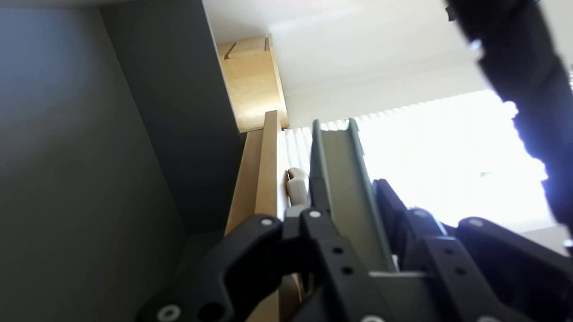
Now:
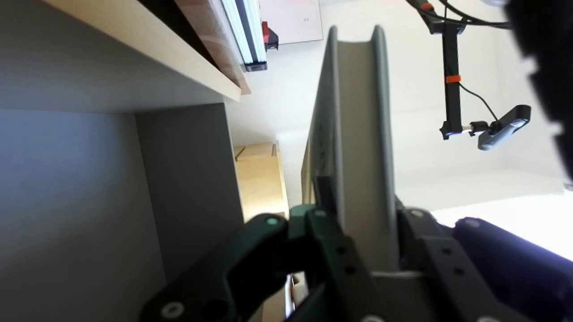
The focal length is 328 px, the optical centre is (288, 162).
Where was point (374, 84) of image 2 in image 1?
moved
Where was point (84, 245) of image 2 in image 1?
[72, 156]
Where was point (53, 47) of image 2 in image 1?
out of view
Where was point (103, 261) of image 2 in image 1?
[96, 170]
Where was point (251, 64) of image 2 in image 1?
out of view
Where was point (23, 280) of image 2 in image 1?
[14, 193]
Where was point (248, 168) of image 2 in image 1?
[239, 66]
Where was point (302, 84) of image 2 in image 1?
out of view
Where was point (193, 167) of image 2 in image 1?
[174, 67]
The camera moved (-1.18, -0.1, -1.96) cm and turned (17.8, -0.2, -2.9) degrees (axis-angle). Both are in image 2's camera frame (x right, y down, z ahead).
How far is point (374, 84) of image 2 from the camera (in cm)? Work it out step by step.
Same point in image 1: it moved, so can't triangulate
Depth ~ 14.6 cm
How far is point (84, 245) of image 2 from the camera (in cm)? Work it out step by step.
Same point in image 1: (72, 156)
Lens distortion: small
Without the rotation = (72, 156) rotated by (-17.8, 0.2, 2.9) degrees = (63, 249)
Parallax in x = 63 - 84 = -21 px
Pixels from centre = 63 - 288 = -225 px
Depth = (focal length * move right - pixels from centre * move ahead) / parallax = (328 * (-1.18) - (-225) * (-1.96)) / (-21) = (-387.04 - 441) / (-21) = -828.04 / (-21) = 39.4 cm
